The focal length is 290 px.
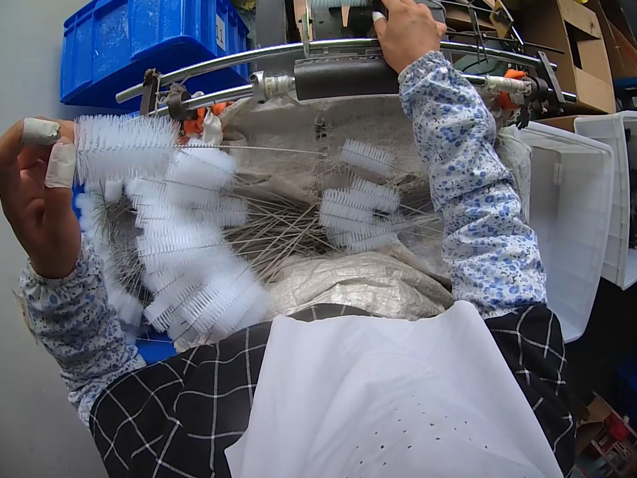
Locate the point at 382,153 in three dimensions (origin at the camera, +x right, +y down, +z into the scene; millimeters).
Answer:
(95, -128, 418)

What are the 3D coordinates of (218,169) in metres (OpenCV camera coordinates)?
(-0.118, -0.081, 0.320)

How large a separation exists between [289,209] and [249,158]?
10.1cm

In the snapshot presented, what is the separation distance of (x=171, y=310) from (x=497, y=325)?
37.7cm

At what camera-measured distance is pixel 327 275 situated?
37.6 cm

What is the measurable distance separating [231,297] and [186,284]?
0.225ft

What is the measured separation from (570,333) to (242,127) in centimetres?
105.6

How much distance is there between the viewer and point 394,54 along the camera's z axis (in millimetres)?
246

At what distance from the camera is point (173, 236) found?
0.344 m

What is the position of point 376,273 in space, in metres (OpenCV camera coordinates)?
(0.075, 0.044, 0.372)

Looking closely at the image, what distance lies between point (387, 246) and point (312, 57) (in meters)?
0.278

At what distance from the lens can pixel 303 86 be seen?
0.285m

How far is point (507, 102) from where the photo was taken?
35.4 centimetres

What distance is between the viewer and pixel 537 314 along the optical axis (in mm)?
187

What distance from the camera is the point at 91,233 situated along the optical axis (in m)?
0.579

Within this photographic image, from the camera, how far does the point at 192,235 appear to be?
348mm

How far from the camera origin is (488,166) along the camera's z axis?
24.5 centimetres
